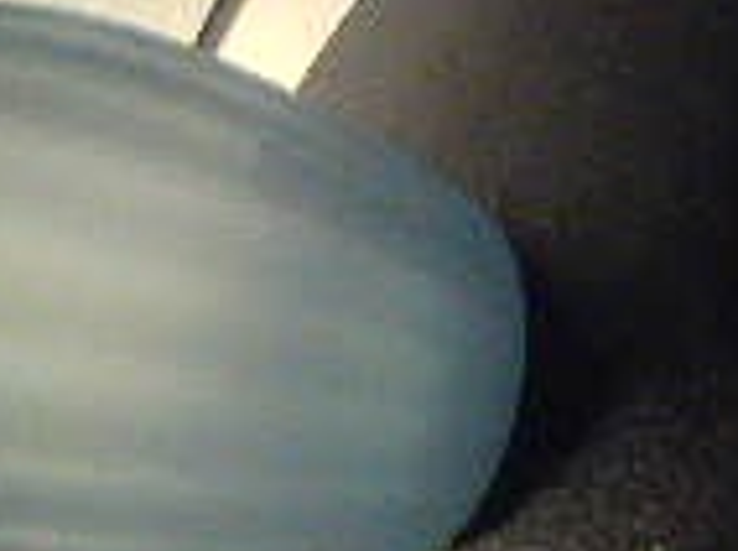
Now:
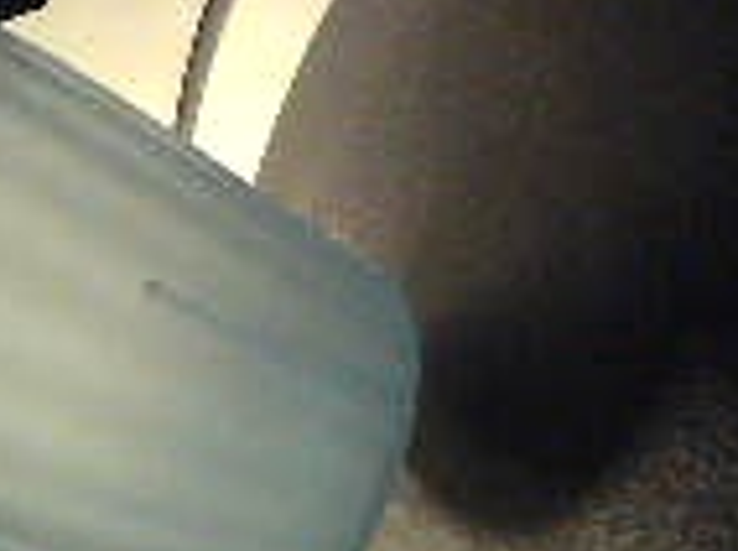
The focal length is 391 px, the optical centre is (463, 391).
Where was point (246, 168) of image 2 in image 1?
hidden
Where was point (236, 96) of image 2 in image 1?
hidden
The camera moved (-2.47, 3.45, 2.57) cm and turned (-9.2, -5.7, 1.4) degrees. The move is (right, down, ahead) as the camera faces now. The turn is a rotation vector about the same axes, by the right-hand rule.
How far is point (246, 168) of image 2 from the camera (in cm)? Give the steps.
Same point in image 1: hidden, so can't triangulate
Depth ≈ 54.6 cm
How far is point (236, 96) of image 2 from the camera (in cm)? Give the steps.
Same point in image 1: hidden, so can't triangulate
Depth ≈ 42.6 cm
